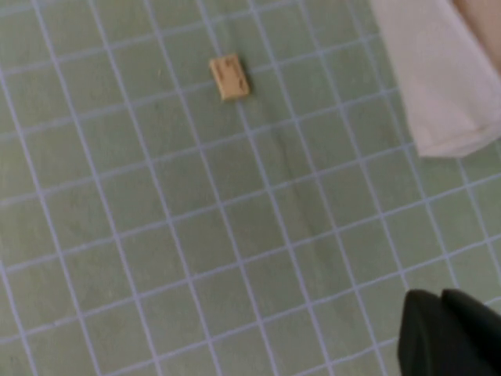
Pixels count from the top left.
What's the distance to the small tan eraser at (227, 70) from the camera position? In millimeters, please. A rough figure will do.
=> 380 mm
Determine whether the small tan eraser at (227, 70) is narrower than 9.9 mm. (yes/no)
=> no
